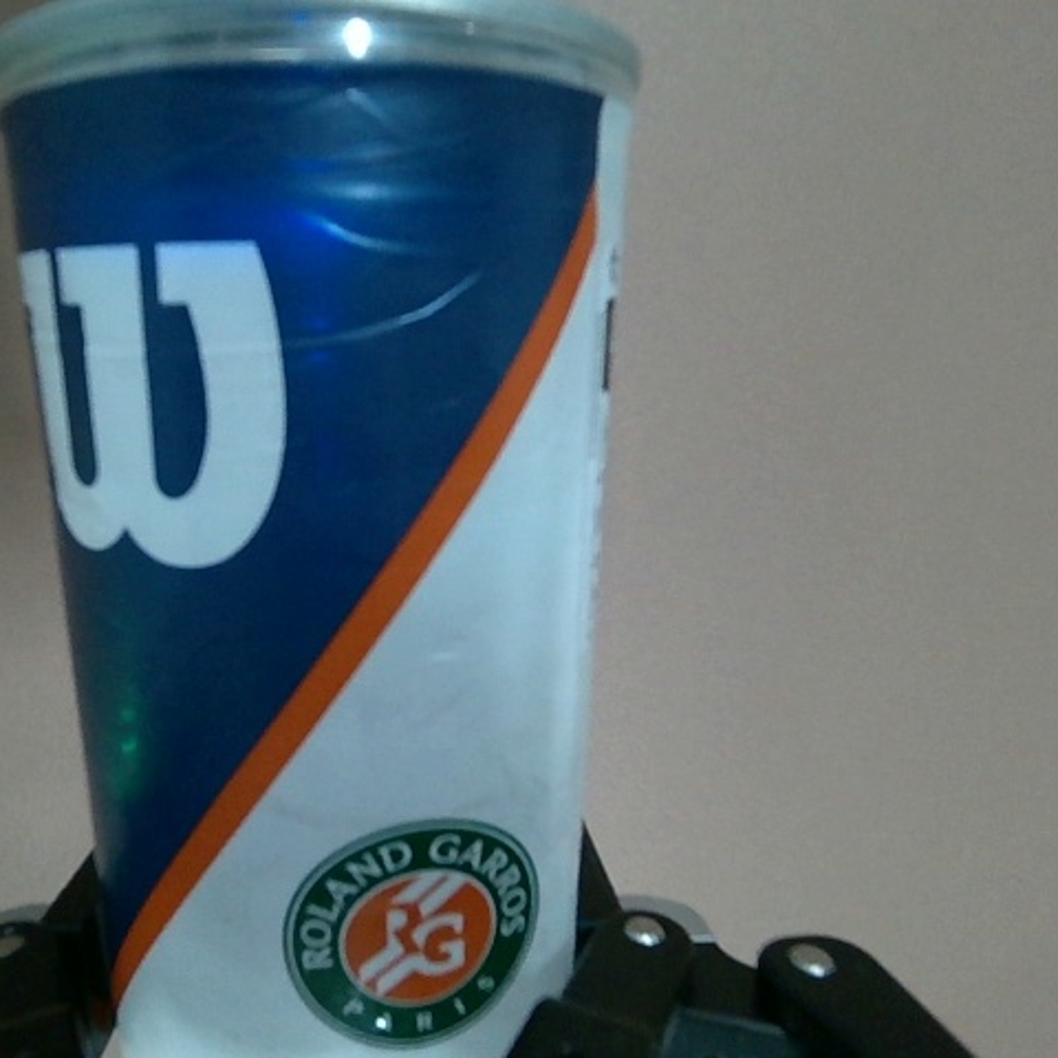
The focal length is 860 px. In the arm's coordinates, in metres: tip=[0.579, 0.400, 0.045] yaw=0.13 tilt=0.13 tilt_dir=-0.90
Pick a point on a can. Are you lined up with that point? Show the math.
Can: at (320, 225)
Spot straight below the gripper: (346, 733)
Gap right in the picture ≈ -0.001 m
Gap up in the picture ≈ 0.104 m
Picture right, in the arm's axes = (cos(yaw), sin(yaw)) = (cos(0.13), sin(0.13)) = (0.992, 0.130)
Picture up, in the arm's axes = (-sin(yaw), cos(yaw)) = (-0.130, 0.992)
Move = gap right × picture right + gap up × picture up = -0.001 × (0.992, 0.130) + 0.104 × (-0.130, 0.992) = (-0.015, 0.103) m
Target = tip + move = (0.579, 0.400) + (-0.015, 0.103) = (0.564, 0.503) m
Distance to move = √((-0.015)² + 0.103²) = 0.104 m
Lined up (within 0.02 m)? 0.104 ≥ 0.02, so no
